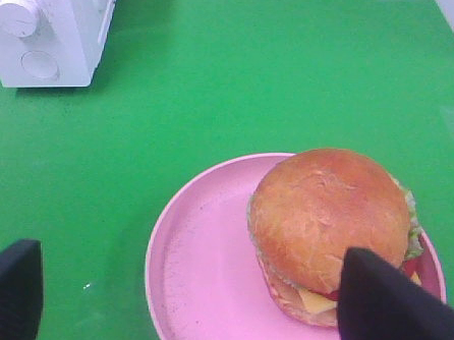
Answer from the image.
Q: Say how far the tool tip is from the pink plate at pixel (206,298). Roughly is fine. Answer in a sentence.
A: It measures 261 mm.
